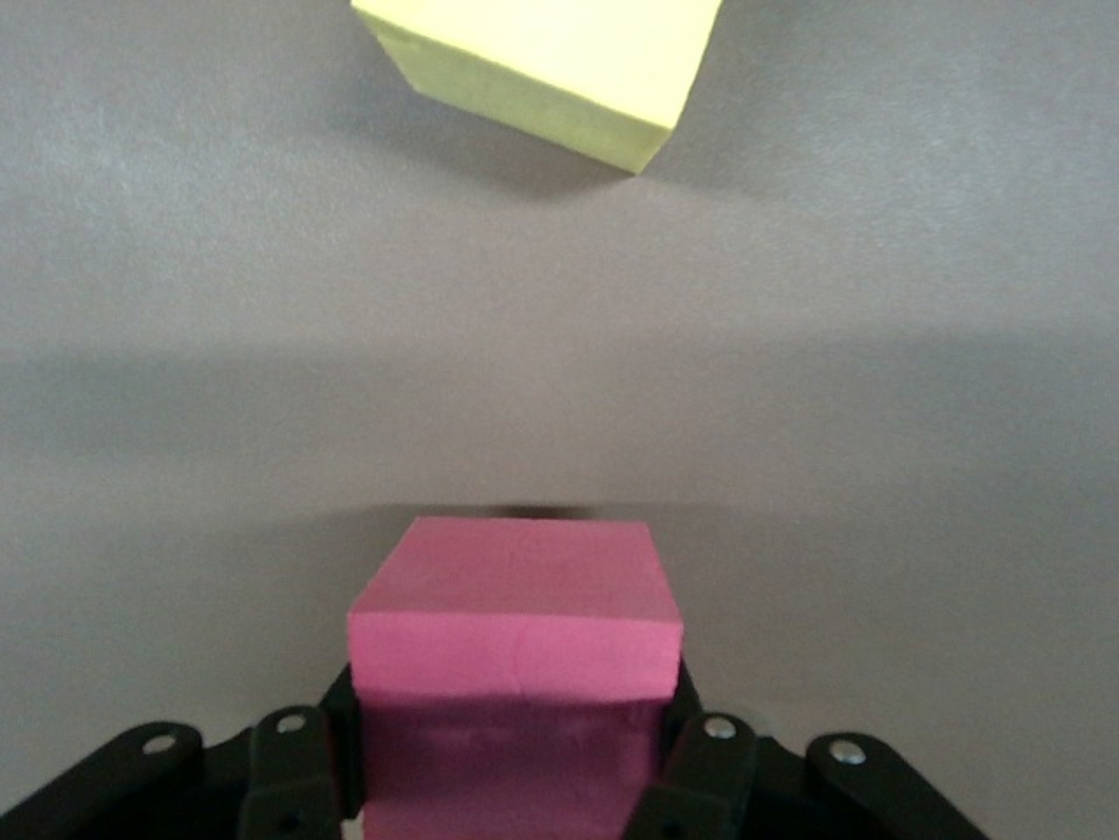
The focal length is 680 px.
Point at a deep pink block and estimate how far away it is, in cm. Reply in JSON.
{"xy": [514, 643], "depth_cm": 12.1}
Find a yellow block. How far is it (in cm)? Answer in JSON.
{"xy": [588, 74], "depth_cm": 12.5}
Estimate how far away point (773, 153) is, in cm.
18.4
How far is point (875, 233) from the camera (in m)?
0.189
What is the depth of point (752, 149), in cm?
18.3
